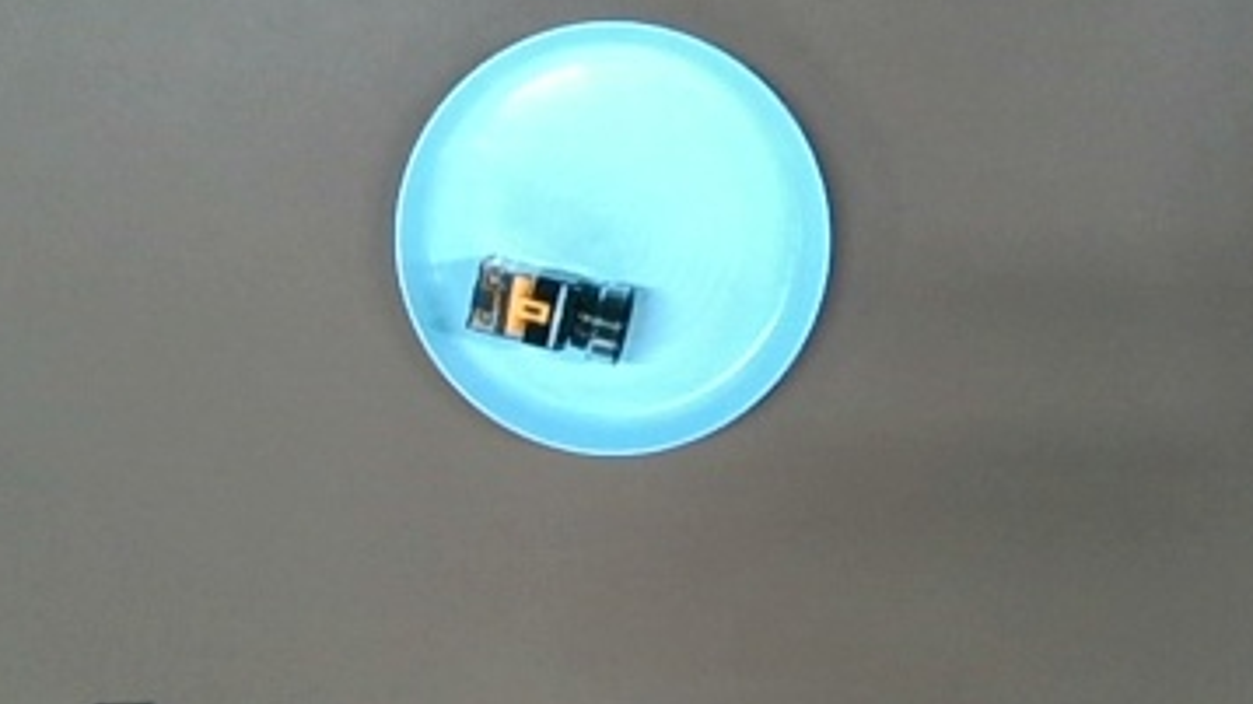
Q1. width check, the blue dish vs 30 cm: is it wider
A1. No

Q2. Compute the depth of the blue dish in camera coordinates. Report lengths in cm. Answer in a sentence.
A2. The blue dish lies at roughly 58.6 cm from the camera.

